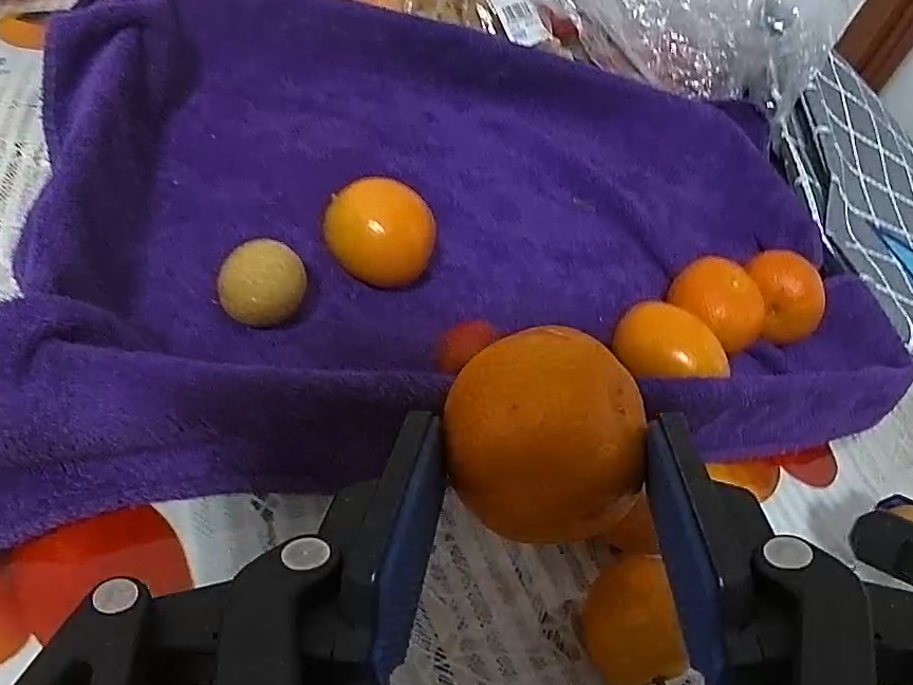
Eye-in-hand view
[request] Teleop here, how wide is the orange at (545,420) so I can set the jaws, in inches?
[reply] 1.5 inches
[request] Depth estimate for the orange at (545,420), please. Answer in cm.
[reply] 11.2 centimeters
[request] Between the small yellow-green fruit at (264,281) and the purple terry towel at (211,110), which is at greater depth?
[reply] The purple terry towel
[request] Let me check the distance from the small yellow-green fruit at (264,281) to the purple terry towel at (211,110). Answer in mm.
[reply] 107 millimeters
